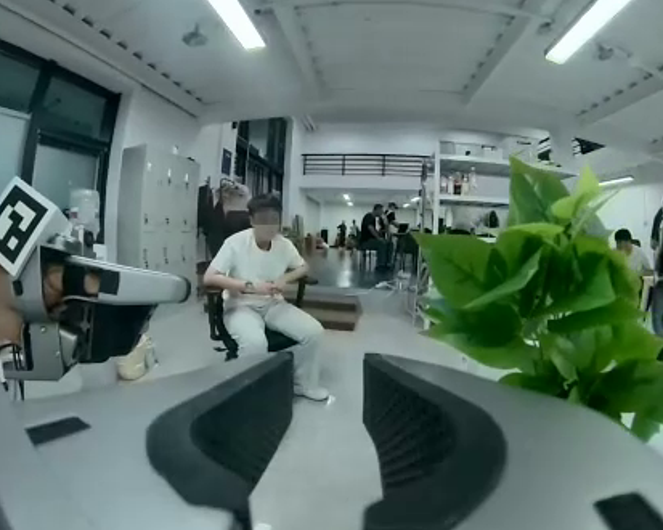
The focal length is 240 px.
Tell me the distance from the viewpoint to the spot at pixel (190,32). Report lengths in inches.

47.1 inches

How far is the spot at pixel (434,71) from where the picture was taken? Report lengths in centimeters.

214.5 centimeters

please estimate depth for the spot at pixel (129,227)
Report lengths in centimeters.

206.9 centimeters

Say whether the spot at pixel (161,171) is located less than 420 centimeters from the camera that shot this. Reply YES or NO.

YES

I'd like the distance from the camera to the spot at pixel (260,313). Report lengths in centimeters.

139.8 centimeters

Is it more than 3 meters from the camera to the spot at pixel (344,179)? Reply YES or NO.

YES

